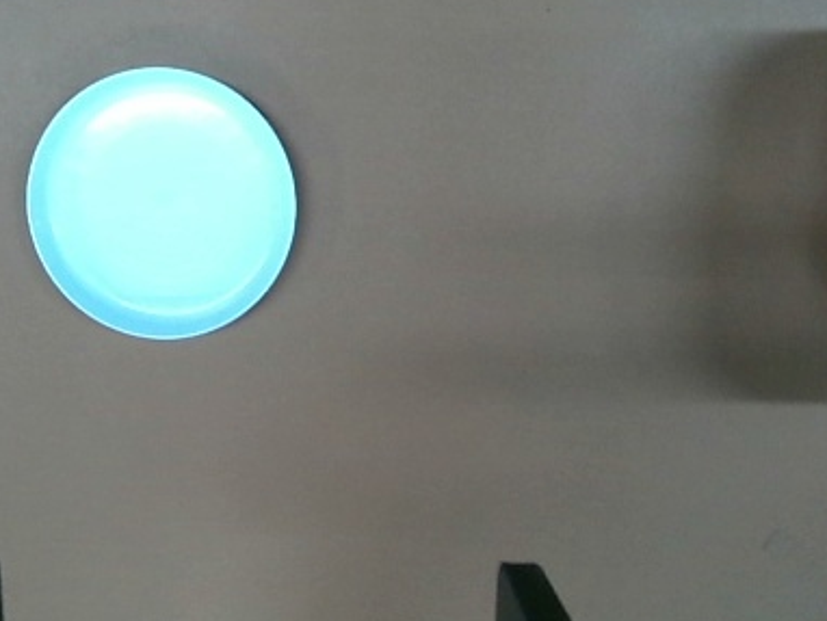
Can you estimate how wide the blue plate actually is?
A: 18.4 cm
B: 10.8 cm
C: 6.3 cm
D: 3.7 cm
A
